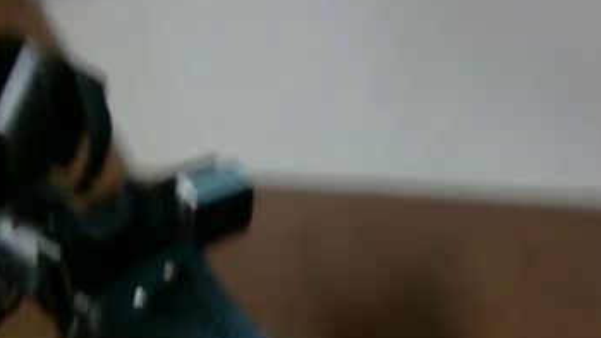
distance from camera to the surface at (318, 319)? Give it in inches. 22.8 in.
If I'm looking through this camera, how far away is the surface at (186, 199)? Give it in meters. 0.318 m.
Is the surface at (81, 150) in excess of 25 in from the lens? no
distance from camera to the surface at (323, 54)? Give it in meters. Its depth is about 0.667 m.
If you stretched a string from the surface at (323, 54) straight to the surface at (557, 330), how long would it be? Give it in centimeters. roughly 39.2 cm
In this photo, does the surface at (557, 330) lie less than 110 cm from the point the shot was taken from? yes
